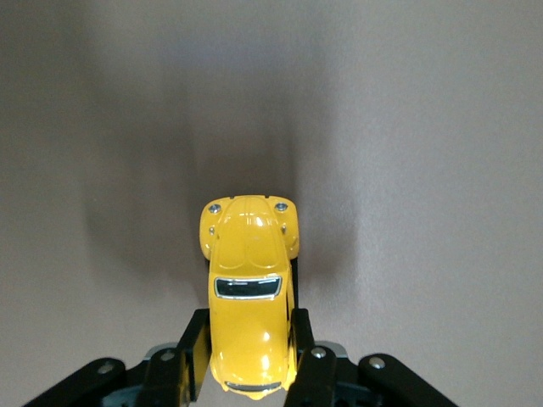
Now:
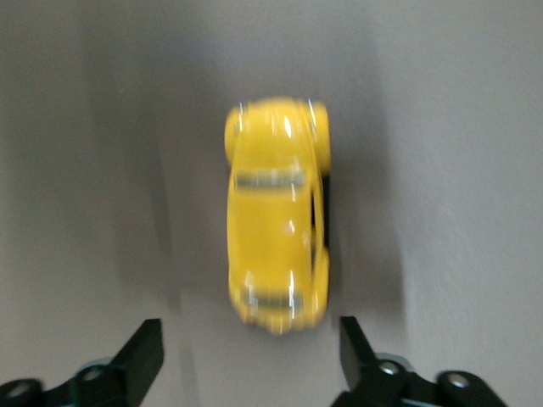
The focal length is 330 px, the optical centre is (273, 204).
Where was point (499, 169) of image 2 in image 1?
[432, 317]
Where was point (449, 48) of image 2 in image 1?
[406, 216]
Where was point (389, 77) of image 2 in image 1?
[354, 232]
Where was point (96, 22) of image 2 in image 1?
[71, 131]
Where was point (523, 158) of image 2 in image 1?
[451, 310]
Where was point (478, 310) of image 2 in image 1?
out of view
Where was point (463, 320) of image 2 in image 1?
out of view
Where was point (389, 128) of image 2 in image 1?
[349, 274]
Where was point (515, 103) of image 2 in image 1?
[451, 267]
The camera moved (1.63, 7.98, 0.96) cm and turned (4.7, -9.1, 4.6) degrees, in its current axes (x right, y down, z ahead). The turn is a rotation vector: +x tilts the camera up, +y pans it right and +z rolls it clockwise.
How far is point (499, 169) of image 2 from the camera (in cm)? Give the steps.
Match in image 1: (432, 317)
Lens distortion: small
Without the rotation = (432, 317) rotated by (-4.7, 9.1, -4.6) degrees = (521, 344)
Shift in y = 344 − 169 = 175 px
Pixels from centre = 344 − 204 = 140 px
Depth = (focal length × move down − pixels from centre × move ahead) ÷ shift = (330 × 7.98 − 140 × 0.96) ÷ 175 = (2633.4 − 134.4) ÷ 175 = 2499 ÷ 175 = 14.3 cm
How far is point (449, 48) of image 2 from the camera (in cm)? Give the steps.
Match in image 1: (406, 216)
Lens distortion: small
Without the rotation = (406, 216) rotated by (-4.7, 9.1, -4.6) degrees = (474, 231)
Shift in y = 231 − 48 = 183 px
Pixels from centre = 231 − 204 = 27 px
Depth = (focal length × move down − pixels from centre × move ahead) ÷ shift = (330 × 7.98 − 27 × 0.96) ÷ 183 = (2633.4 − 25.92) ÷ 183 = 2607.48 ÷ 183 = 14.2 cm
